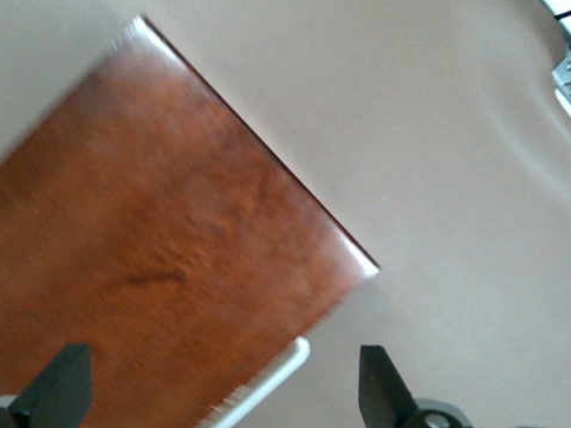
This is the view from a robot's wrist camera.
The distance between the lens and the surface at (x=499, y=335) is 61 cm.
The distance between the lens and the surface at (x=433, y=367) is 60 cm.
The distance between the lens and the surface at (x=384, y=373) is 13 cm.
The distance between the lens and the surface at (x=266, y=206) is 34 cm.
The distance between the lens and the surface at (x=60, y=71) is 52 cm.
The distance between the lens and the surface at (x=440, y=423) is 11 cm.
